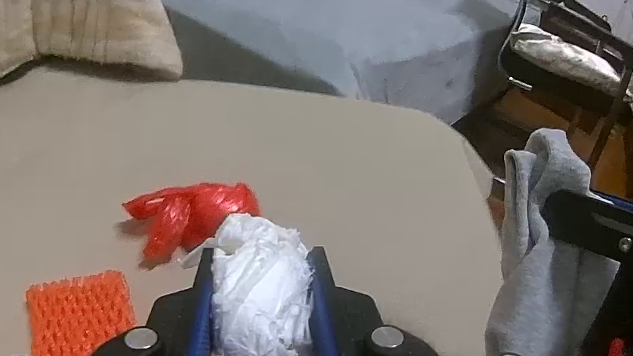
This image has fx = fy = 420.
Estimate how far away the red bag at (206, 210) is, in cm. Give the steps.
Real span ≈ 7.8 cm
Edges: (144, 232), (254, 194)
Span in the image = sqrt((254 - 144)^2 + (232 - 194)^2) = 116 px
Distance from the camera = focal length * real span / span in the image = 420 * 7.8 / 116 = 28.2 cm
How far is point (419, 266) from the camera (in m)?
0.288
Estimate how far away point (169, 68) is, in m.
0.456
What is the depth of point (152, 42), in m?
0.436
